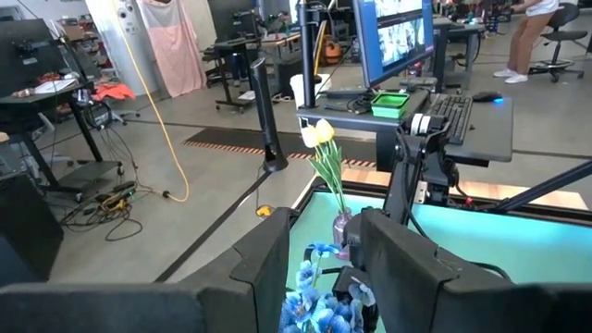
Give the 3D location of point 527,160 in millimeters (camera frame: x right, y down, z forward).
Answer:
(2009, -78, 2598)

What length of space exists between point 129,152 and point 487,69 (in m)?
5.555

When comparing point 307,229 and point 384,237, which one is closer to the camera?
point 384,237

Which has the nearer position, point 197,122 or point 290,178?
point 290,178

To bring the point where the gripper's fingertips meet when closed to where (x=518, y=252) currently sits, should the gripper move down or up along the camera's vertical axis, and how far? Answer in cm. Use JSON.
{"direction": "down", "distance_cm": 16.9}

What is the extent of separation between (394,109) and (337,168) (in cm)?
51.9

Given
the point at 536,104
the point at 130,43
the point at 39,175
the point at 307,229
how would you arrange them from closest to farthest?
the point at 307,229 → the point at 39,175 → the point at 536,104 → the point at 130,43

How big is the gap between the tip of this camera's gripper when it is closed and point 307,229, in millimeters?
731

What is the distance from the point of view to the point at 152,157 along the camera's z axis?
353.3cm

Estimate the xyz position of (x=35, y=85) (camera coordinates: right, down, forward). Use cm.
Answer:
(-226.2, -72.1, 255.0)

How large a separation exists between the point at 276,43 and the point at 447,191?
4530 mm

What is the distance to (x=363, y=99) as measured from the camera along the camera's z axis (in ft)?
4.012

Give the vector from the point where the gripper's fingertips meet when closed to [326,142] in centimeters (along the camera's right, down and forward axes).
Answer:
(4.9, -7.6, 53.9)

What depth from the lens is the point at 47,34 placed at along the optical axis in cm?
255.2

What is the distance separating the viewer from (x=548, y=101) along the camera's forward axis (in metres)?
3.604

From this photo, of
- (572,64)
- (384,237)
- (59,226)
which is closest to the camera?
(384,237)

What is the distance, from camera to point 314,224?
845mm

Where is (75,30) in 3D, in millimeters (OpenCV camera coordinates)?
(-3946, -2447, 5238)

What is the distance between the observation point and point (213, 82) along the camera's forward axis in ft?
20.199

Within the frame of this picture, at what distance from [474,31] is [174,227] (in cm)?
425.1

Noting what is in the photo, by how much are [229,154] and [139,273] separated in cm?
165.4

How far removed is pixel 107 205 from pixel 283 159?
166.9cm

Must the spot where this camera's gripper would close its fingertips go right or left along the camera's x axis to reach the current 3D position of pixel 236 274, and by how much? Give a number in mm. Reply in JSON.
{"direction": "left", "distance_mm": 23}

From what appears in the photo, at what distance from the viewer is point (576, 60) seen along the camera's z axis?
447.5 centimetres

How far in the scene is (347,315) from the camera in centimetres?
34.7

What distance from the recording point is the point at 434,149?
521mm

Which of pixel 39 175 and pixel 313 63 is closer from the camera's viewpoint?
pixel 313 63
